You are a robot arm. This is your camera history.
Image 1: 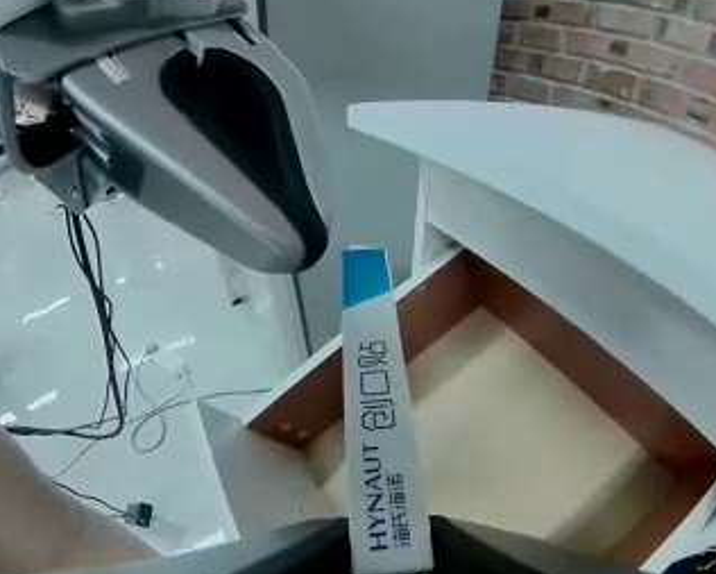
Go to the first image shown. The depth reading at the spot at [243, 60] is 13.7 cm.
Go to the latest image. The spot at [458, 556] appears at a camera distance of 7.0 cm.
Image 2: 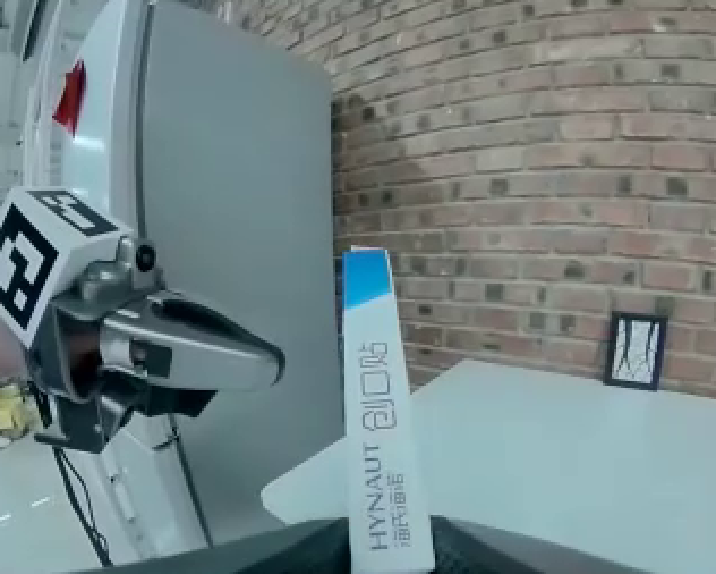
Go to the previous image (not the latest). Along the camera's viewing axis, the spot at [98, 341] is 115.2 cm out.
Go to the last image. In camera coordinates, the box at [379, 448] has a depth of 10.2 cm.
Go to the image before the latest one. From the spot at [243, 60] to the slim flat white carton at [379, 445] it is 16.2 cm.
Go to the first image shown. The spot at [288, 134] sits 14.2 cm from the camera.
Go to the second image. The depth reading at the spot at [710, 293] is 46.8 cm.
